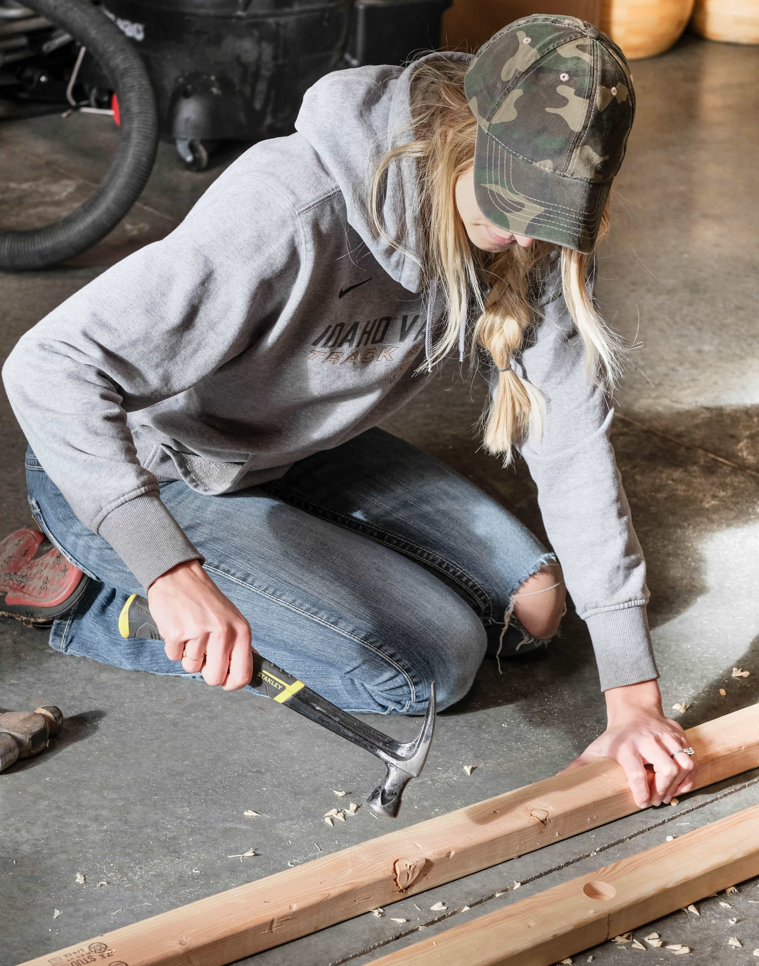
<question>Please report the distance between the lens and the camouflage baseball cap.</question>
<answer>4.8 feet</answer>
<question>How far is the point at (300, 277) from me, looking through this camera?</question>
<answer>5.3 feet</answer>
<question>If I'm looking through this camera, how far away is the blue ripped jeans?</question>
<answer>5.9 feet</answer>
